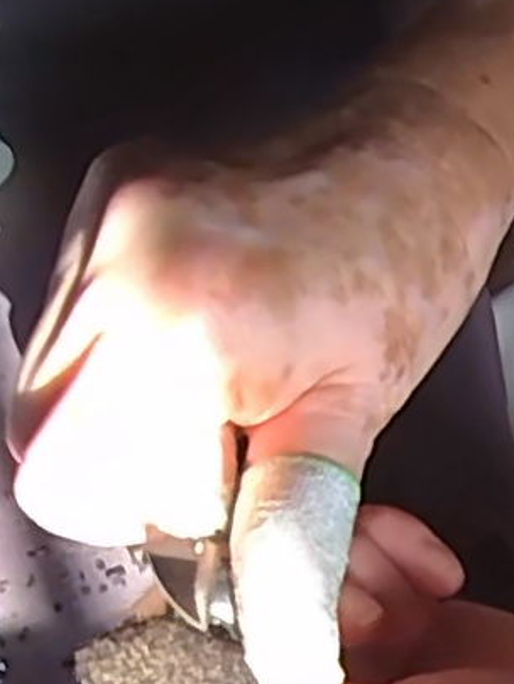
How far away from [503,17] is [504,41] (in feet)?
0.035

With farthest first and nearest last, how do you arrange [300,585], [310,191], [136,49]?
1. [136,49]
2. [310,191]
3. [300,585]

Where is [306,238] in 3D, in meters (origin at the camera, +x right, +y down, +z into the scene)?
(0.009, -0.018, 0.175)

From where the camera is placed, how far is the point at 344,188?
0.185 meters

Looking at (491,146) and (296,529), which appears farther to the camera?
(491,146)

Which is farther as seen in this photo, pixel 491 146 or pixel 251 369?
pixel 491 146

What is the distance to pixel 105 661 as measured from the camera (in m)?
0.160

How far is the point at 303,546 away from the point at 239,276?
1.80 inches

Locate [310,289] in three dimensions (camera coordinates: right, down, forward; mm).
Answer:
(9, -9, 170)

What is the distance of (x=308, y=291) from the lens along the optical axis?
0.558 ft

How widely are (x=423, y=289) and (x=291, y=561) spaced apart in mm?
58

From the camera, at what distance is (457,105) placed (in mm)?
213

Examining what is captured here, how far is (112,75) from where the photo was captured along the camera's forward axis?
19.31 inches

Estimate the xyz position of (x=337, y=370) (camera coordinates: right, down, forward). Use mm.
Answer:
(15, 5, 178)

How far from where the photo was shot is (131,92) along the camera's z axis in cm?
50.9

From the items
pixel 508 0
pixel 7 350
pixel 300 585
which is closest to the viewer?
pixel 300 585

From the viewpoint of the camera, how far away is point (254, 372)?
0.167 meters

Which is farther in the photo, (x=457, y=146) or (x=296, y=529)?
(x=457, y=146)

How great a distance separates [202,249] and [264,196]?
2.0 centimetres

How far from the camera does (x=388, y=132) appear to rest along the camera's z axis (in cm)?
20.1

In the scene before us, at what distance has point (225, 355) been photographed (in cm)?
16.4

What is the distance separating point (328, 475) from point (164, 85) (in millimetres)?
394

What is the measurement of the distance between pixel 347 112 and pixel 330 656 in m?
0.113
